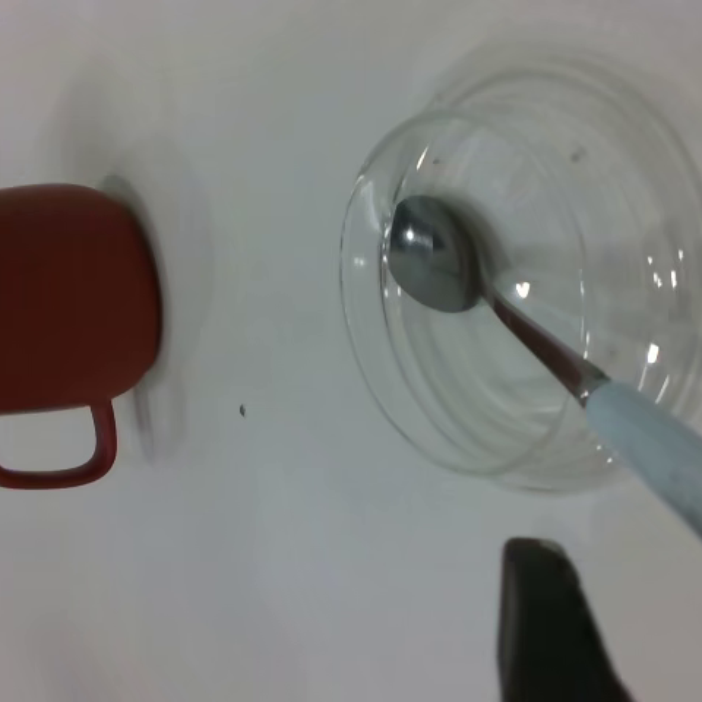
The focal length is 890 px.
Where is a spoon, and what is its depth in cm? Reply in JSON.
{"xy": [692, 484], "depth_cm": 12.1}
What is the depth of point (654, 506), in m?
0.178
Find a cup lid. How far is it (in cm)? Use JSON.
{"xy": [531, 424], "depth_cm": 20.2}
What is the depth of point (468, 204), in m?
0.205
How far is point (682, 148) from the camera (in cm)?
16.0
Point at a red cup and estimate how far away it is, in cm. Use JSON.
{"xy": [34, 315], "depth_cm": 32.9}
